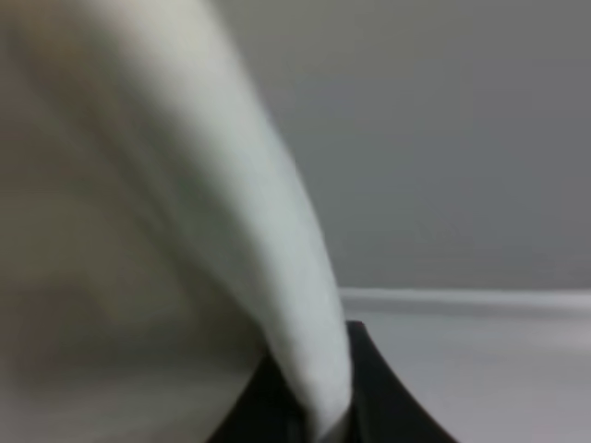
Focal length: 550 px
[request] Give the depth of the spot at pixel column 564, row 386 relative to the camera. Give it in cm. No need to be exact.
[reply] around 10 cm
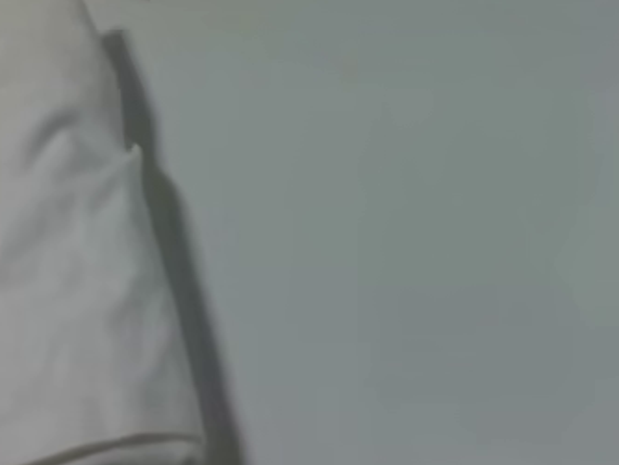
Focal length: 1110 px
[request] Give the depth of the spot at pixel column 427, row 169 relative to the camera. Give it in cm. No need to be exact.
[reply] around 47 cm
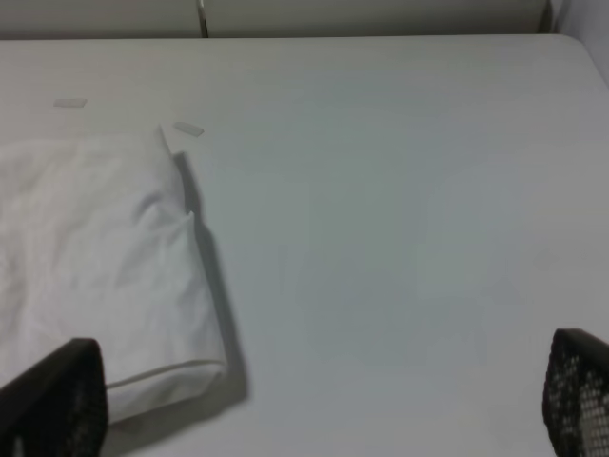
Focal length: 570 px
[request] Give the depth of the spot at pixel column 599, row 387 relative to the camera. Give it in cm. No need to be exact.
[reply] around 10 cm
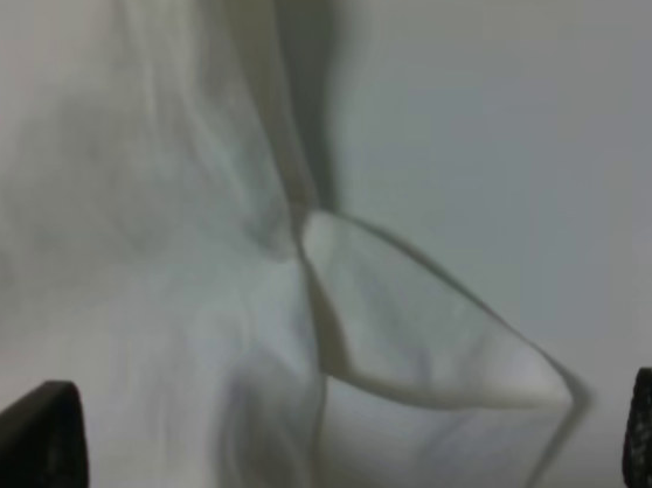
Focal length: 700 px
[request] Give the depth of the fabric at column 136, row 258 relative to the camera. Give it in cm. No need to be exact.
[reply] around 18 cm
